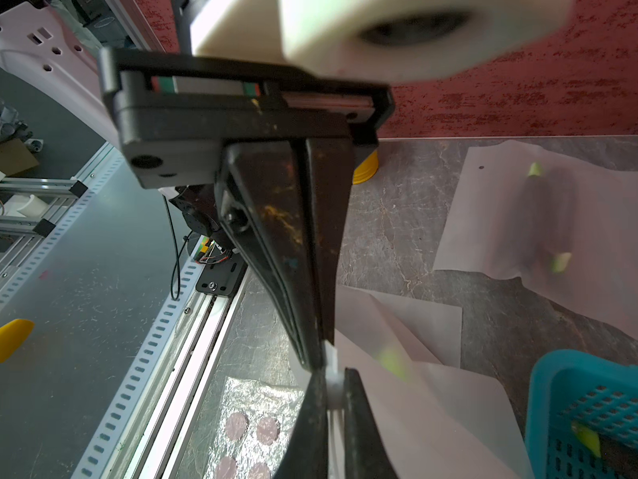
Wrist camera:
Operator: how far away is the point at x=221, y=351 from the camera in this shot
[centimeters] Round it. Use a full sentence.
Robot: In camera coordinates, the point at x=221, y=351 has a depth of 40 centimeters.
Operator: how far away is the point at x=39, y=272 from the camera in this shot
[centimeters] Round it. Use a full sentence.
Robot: In camera coordinates, the point at x=39, y=272 has a depth of 57 centimeters.
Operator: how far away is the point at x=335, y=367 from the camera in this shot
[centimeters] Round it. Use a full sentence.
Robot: In camera coordinates, the point at x=335, y=367 has a depth of 9 centimeters.
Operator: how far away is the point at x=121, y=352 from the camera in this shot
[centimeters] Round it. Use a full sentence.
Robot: In camera coordinates, the point at x=121, y=352 has a depth of 43 centimeters.
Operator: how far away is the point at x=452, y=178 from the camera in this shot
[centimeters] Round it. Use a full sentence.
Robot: In camera coordinates, the point at x=452, y=178 has a depth of 45 centimeters.
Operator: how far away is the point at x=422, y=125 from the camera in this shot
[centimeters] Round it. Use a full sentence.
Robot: In camera coordinates, the point at x=422, y=125 has a depth of 56 centimeters.
